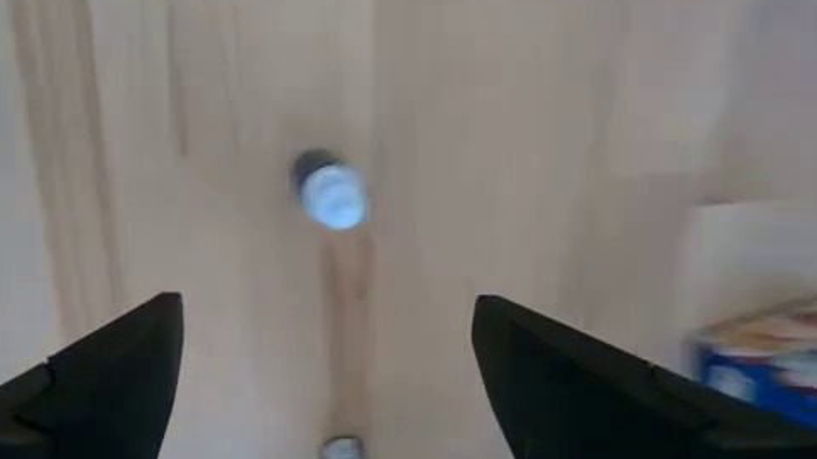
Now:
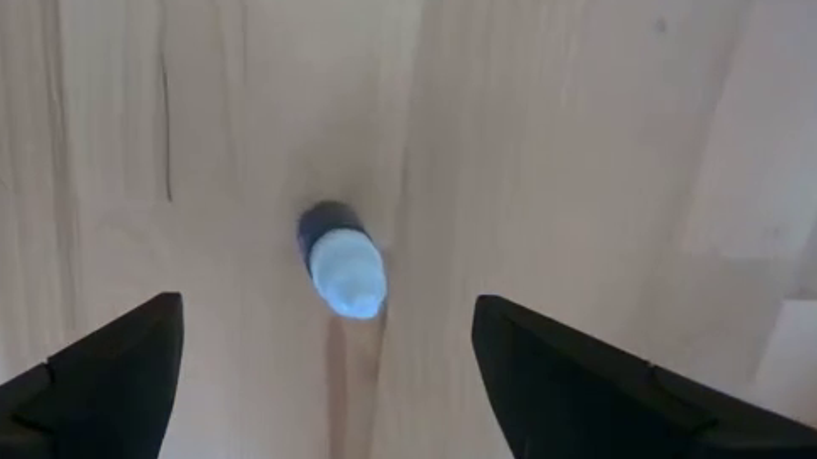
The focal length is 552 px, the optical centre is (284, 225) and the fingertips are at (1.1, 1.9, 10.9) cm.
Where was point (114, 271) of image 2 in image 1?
[144, 224]
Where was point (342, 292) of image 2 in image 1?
[329, 209]
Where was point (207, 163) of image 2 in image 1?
[213, 125]
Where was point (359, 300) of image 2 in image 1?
[344, 212]
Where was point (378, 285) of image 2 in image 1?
[360, 203]
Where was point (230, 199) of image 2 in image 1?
[234, 153]
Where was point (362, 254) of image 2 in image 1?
[346, 182]
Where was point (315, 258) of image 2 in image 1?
[307, 188]
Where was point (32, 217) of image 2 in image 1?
[76, 187]
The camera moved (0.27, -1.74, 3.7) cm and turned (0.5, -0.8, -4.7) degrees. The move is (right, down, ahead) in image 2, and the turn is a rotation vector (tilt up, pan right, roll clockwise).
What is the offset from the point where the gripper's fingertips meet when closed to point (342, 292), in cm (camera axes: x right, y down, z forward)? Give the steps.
In image 1: (329, 209)
Lens distortion: small
With the camera's turn undone = (329, 209) rotated by (-0.5, 0.8, 4.7) degrees = (338, 218)
Parallax in y = 218 − 292 = -74 px
Pixels from centre = 218 − 225 = -7 px
Depth = (focal length × move down − pixels from centre × move ahead) ÷ parallax = (552 × (-1.74) − (-7) × 3.7) ÷ (-74) = (-960.48 − (-25.9)) ÷ (-74) = -934.58 ÷ (-74) = 12.6 cm
Right of the camera = (x − centre x) × depth ÷ focal length = (342 − 284) × 12.6 ÷ 552 = 1.3 cm
Down from the camera = (y − centre y) × depth ÷ focal length = (292 − 225) × 12.6 ÷ 552 = 1.5 cm
Offset = (right, down, depth) − fingertips = (1.3, 1.5, 12.6) − (1.1, 1.9, 10.9) = (0.2, -0.4, 1.7) cm
Would closing now pinch that exact spot? no
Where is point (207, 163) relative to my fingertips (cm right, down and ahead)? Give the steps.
In image 1: (213, 125)
Lens distortion: small
With the camera's turn undone = (213, 125) rotated by (-0.5, 0.8, 4.7) degrees = (229, 125)
Parallax in y = 125 − 163 = -38 px
Pixels from centre = 125 − 225 = -100 px
Depth = (focal length × move down − pixels from centre × move ahead) ÷ parallax = (552 × (-1.74) − (-100) × 3.7) ÷ (-38) = (-960.48 − (-370)) ÷ (-38) = -590.48 ÷ (-38) = 15.5 cm
Right of the camera = (x − centre x) × depth ÷ focal length = (207 − 284) × 15.5 ÷ 552 = -2.2 cm
Down from the camera = (y − centre y) × depth ÷ focal length = (163 − 225) × 15.5 ÷ 552 = -1.7 cm
Offset = (right, down, depth) − fingertips = (-2.2, -1.7, 15.5) − (1.1, 1.9, 10.9) = (-3.3, -3.6, 4.6) cm
Would closing now pinch that exact spot? no
